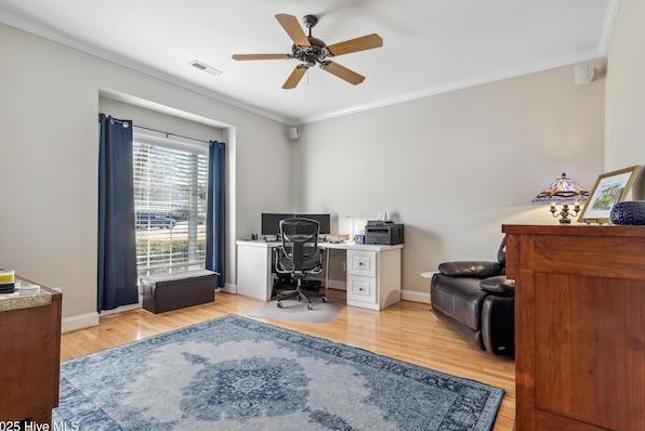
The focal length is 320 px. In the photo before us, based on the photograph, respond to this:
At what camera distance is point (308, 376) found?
2.11 meters

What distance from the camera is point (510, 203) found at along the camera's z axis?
3.45 meters

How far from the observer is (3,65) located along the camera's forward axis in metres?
2.63

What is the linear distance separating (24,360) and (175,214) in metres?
2.78

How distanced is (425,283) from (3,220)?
4.20 metres

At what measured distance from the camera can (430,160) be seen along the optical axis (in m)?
4.00

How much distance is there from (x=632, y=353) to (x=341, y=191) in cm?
393

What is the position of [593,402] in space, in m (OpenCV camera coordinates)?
(0.97, 0.67, 1.13)

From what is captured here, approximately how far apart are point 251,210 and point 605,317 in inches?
166

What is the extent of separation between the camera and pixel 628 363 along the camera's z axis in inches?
41.8

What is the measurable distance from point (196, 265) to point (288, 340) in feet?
7.43

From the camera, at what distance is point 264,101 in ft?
14.7

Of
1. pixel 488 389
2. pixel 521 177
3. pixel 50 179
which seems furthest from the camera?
pixel 521 177

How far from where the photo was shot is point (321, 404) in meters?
1.79

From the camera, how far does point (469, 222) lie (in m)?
3.69

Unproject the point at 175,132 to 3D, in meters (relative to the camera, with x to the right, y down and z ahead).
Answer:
(-1.88, -1.06, 4.13)

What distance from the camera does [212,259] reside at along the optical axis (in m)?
4.48

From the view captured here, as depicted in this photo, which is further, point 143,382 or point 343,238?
point 343,238

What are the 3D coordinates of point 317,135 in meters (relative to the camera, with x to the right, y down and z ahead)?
(-0.08, -1.27, 5.12)

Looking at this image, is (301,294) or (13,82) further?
(301,294)

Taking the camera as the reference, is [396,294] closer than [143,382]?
No

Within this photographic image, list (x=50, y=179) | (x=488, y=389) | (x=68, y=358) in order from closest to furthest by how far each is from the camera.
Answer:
1. (x=488, y=389)
2. (x=68, y=358)
3. (x=50, y=179)

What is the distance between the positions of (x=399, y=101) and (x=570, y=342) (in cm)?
366
